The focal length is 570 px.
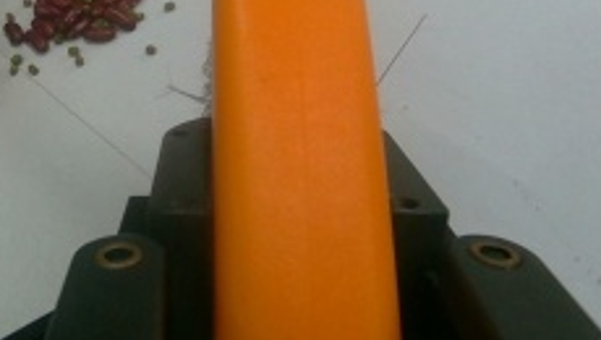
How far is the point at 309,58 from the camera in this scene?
0.271ft

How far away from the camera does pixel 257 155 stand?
0.077m

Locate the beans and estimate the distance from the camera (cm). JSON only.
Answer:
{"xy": [77, 17], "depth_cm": 24.8}

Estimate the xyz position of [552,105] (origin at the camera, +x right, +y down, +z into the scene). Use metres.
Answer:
(0.101, -0.026, 0.244)

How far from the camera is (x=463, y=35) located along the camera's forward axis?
0.856 ft

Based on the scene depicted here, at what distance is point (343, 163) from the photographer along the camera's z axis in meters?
0.077

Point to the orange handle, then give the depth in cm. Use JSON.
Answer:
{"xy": [296, 82], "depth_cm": 8.1}

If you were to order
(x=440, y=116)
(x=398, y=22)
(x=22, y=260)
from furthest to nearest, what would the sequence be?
(x=398, y=22) → (x=440, y=116) → (x=22, y=260)

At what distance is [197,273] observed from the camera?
0.257 feet

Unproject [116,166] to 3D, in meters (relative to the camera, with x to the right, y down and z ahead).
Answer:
(-0.073, -0.001, 0.220)

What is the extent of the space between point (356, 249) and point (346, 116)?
0.019m

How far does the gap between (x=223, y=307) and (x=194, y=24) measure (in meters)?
0.207

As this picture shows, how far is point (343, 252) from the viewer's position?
0.240ft

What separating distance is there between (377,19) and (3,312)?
0.646 feet

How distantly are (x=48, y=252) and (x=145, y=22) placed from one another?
0.382ft

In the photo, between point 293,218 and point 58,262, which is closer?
point 293,218

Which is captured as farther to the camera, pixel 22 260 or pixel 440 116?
pixel 440 116

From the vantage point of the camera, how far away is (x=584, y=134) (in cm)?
23.8

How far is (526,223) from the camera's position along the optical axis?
0.715 feet
